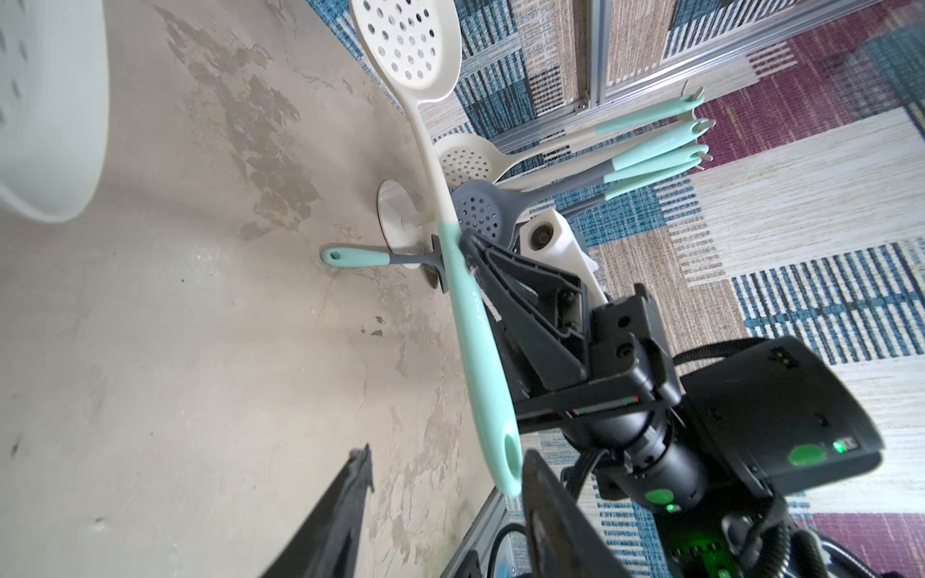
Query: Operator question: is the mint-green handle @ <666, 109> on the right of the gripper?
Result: yes
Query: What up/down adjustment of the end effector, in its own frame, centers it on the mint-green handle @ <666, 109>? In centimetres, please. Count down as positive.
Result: -8.5
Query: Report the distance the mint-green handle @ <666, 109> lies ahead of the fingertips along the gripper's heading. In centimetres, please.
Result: 33.7
